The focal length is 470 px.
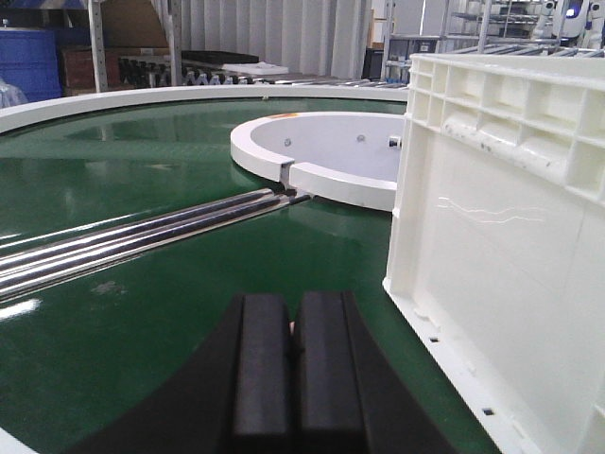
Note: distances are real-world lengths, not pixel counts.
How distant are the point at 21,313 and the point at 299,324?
1.301 ft

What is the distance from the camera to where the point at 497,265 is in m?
0.310

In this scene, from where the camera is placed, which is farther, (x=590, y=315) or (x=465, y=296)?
(x=465, y=296)

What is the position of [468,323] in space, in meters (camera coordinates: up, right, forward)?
(-0.087, 0.131, 0.348)

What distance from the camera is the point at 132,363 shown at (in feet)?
1.167

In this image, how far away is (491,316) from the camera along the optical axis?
1.051 ft

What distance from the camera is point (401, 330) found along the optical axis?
402 millimetres

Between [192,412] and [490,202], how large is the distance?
0.285m

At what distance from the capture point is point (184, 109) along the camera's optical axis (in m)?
1.390

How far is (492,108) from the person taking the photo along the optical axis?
29.2 centimetres

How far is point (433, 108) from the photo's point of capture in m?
0.366

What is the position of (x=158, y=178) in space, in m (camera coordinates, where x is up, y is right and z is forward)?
(0.046, -0.219, 0.769)

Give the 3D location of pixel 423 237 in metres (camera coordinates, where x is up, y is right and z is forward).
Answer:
(-0.028, 0.115, 0.410)

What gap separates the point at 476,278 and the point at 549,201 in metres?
0.092

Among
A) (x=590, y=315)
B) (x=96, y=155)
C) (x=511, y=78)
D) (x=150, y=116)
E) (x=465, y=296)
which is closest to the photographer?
(x=590, y=315)

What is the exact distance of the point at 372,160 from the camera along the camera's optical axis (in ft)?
3.913

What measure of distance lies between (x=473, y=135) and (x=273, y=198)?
16.18 inches

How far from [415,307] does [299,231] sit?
205 mm

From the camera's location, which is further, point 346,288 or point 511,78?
point 346,288

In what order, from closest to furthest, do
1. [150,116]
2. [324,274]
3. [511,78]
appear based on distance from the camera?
[511,78] < [324,274] < [150,116]

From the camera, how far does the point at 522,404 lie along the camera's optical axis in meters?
0.292

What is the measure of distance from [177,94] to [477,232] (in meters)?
1.348

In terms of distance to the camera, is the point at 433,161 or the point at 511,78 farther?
the point at 433,161
